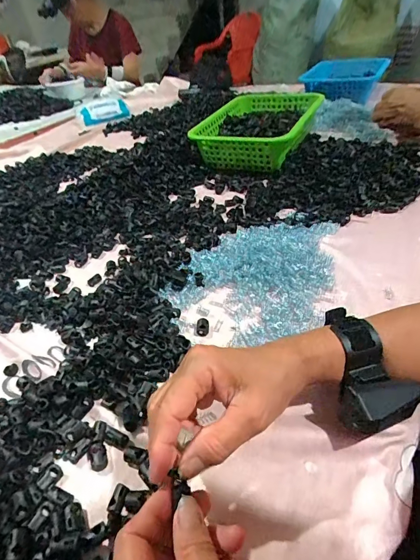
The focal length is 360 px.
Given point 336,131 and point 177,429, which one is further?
point 336,131

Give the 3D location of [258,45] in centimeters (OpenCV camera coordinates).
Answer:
(25.7, -123.4, 189.7)

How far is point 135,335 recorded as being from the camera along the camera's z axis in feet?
1.298

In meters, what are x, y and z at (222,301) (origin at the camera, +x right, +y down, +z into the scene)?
(0.015, 0.027, 0.447)

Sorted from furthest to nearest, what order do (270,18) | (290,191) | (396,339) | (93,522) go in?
(270,18) → (290,191) → (396,339) → (93,522)

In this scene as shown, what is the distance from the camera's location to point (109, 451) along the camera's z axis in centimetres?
31.7

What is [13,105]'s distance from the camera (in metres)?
1.262

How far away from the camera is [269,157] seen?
67.1 centimetres

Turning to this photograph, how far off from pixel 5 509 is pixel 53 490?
34 mm

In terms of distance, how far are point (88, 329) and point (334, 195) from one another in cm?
42.7

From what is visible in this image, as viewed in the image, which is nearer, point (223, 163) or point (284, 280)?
point (284, 280)

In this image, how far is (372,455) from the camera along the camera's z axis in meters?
0.287

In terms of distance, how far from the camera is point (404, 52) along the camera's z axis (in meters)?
1.762

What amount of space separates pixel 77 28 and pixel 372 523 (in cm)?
178.3

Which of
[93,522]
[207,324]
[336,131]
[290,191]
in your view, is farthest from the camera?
[336,131]

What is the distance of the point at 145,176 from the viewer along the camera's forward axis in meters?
0.686

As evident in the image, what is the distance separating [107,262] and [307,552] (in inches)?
16.26

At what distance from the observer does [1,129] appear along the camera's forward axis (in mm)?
1151

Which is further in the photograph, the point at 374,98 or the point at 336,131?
the point at 374,98

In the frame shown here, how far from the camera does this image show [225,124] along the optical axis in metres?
0.777

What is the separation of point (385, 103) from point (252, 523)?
0.736 m

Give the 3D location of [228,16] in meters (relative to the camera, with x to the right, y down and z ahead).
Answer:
(0.092, -1.344, 1.837)

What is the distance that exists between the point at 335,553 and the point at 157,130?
94.0 cm
